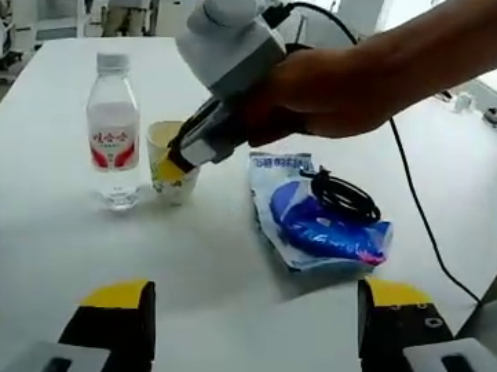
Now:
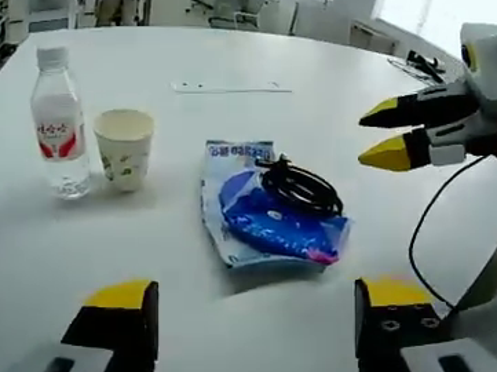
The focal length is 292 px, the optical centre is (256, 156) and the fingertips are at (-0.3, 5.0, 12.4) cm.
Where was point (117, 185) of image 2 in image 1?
[166, 196]
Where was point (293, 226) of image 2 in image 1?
[342, 231]
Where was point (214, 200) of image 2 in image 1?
[266, 209]
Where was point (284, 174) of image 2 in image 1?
[324, 184]
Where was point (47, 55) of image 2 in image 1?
[107, 61]
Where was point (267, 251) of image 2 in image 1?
[323, 255]
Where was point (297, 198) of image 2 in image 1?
[342, 206]
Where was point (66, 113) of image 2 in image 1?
[126, 122]
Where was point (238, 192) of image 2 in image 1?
[291, 200]
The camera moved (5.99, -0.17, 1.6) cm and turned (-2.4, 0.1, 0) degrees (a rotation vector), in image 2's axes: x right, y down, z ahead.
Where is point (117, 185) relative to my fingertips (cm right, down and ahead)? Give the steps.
Same point in image 1: (166, 196)
Lens distortion: too large to triangulate
Depth ≈ 31.4 cm
Right of the camera ≈ -16.3 cm
Down from the camera ≈ 3.4 cm
Offset = (right, down, depth) - fingertips = (-16.3, 3.4, 31.4) - (-0.3, 5.0, 12.4) = (-16.0, -1.6, 19.0) cm
If I closed now, would that point be between the fingertips? no
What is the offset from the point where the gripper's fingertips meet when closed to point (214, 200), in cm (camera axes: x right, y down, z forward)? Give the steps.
Same point in image 1: (266, 209)
Lens distortion: small
Without the rotation = (266, 209) rotated by (2.4, -0.1, 0) degrees = (265, 196)
Parallax in x = 265 - 214 = 51 px
Pixels from centre = 265 - 256 = 9 px
Depth = (focal length × move right - pixels from centre × move ahead) / parallax = (292 × 5.99 - 9 × 1.6) / 51 = (1749.08 - 14.4) / 51 = 1734.68 / 51 = 34.0 cm
Right of the camera ≈ -5.1 cm
Down from the camera ≈ 5.2 cm
Offset = (right, down, depth) - fingertips = (-5.1, 5.2, 34.0) - (-0.3, 5.0, 12.4) = (-4.8, 0.2, 21.6) cm
If I closed now, would that point be between the fingertips? no
